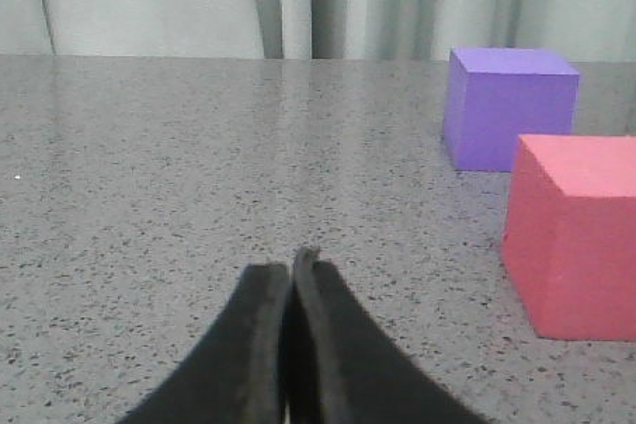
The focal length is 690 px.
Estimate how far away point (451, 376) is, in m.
0.24
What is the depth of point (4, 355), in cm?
24.4
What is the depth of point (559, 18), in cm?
64.4
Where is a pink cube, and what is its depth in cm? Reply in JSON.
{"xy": [618, 228], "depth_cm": 23.7}
